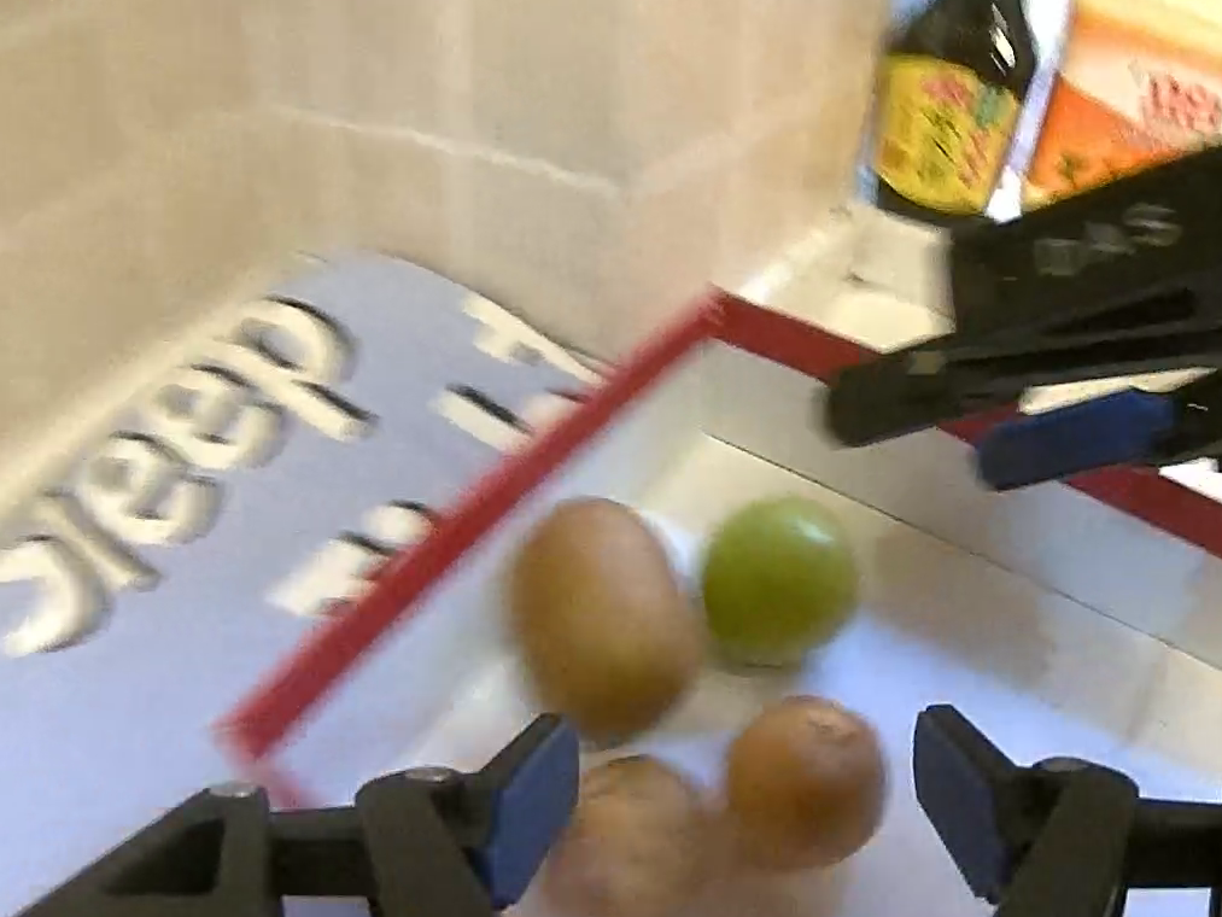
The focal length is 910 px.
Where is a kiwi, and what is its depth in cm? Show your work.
Pixel: (606, 618)
Opposite edges: (548, 517), (654, 721)
Apparent size = sqrt((654 - 548)**2 + (721 - 517)**2) = 230 px
True size ~ 6.4 cm
Distance = focal length * true size / apparent size = 910 * 6.4 / 230 = 25.3 cm
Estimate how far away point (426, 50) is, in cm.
28.5
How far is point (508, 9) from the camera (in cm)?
26.3
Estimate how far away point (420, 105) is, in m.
0.302
